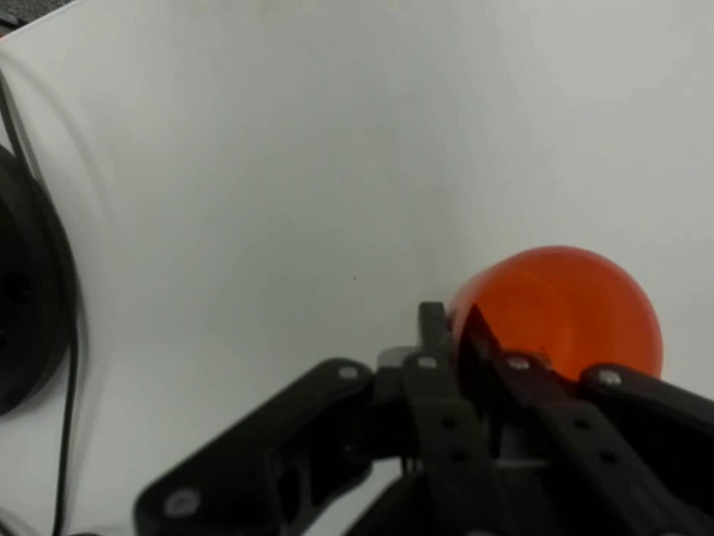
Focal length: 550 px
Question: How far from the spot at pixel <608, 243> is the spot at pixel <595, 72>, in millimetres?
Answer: About 66mm.

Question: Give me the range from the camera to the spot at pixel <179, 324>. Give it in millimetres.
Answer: About 256mm.

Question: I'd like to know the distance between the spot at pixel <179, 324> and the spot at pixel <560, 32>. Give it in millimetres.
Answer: About 203mm.

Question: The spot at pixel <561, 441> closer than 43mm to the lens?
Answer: Nope.

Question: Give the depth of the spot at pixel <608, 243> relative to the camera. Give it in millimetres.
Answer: About 222mm.

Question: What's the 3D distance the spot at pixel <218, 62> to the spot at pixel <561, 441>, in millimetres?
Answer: About 196mm.

